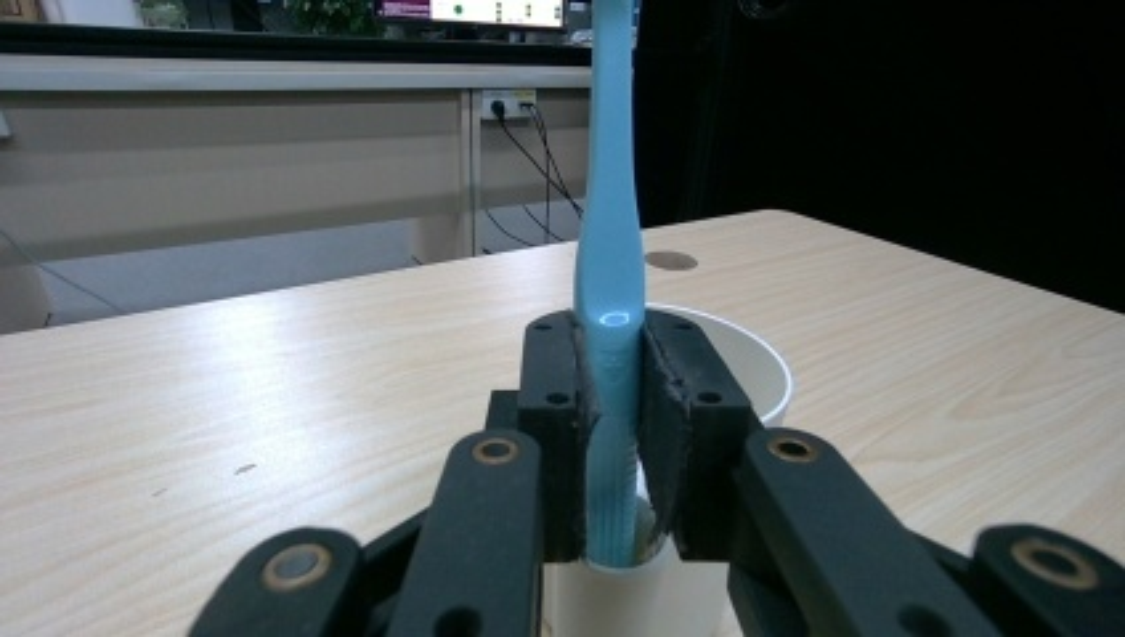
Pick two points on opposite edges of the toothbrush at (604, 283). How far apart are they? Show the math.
Real size: about 1.2 cm
Opposite edges: (573, 285), (644, 282)
Size in the image = sqrt((644 - 573)^2 + (285 - 282)^2) = 71 px
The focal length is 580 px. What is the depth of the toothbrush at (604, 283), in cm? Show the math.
Depth = focal length * real size / size in the image = 580 * 1.2 / 71 = 9.8 cm
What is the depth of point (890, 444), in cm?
29.1
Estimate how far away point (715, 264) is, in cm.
51.4
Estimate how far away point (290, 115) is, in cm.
128.2
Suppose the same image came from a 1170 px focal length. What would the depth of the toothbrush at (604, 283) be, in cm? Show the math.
Depth = focal length * real size / size in the image = 1170 * 1.2 / 71 = 19.8 cm
